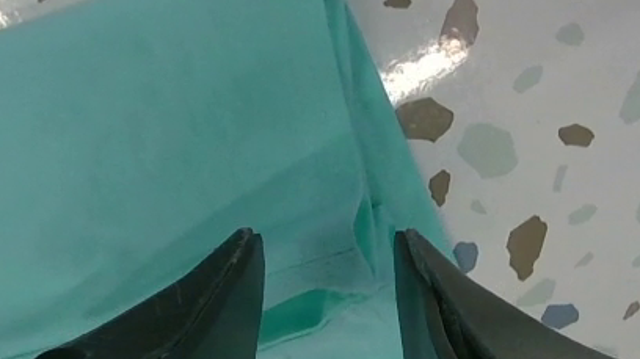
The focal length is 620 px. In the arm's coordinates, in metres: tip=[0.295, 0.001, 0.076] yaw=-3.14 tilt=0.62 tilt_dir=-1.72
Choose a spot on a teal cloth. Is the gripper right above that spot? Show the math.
Teal cloth: at (29, 176)
Spot straight below the gripper: (309, 172)
Error right in the picture ≈ -0.092 m
Error up in the picture ≈ 0.001 m
Picture right, in the arm's axes = (cos(yaw), sin(yaw)) = (cos(-3.14), sin(-3.14)) = (-1.000, -0.002)
Picture up, in the arm's axes = (-sin(yaw), cos(yaw)) = (0.002, -1.000)
Move = error right × picture right + error up × picture up = -0.092 × (-1.000, -0.002) + 0.001 × (0.002, -1.000) = (0.092, -0.001) m
Target = tip + move = (0.295, 0.001) + (0.092, -0.001) = (0.387, 0.000) m
Distance to move = √(0.092² + (-0.001)²) = 0.092 m
Lined up (within 0.02 m)? 0.092 ≥ 0.02, so no
